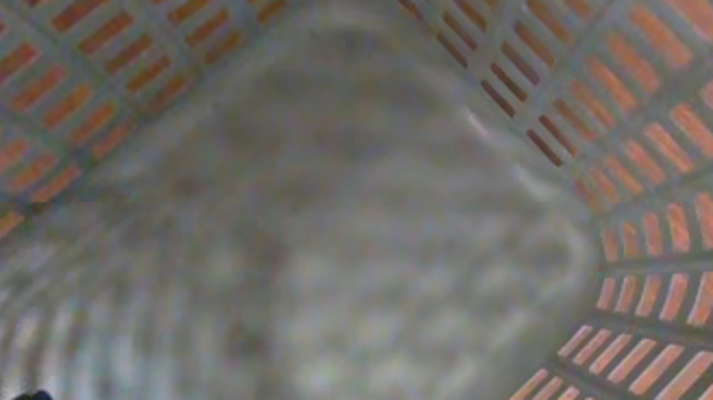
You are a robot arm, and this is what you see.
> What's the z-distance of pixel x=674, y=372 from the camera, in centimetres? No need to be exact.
24cm
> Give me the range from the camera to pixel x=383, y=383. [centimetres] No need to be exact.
37cm
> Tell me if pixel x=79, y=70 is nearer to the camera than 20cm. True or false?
false
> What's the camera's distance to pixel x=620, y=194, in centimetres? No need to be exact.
32cm
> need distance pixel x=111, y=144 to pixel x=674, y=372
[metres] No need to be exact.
0.29m
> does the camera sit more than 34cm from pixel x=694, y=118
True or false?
false
